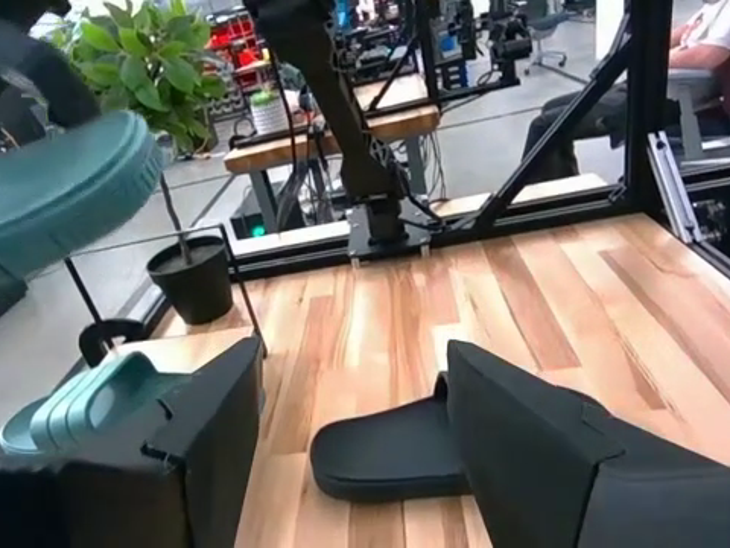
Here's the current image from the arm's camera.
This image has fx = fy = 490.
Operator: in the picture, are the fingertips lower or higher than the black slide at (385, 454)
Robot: higher
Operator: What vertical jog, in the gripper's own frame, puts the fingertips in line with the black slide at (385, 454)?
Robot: down by 22.7 cm
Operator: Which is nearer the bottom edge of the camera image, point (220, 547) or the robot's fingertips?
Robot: point (220, 547)
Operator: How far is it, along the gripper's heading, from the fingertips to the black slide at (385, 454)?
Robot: 24.5 cm
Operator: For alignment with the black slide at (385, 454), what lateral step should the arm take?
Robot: right by 4.7 cm
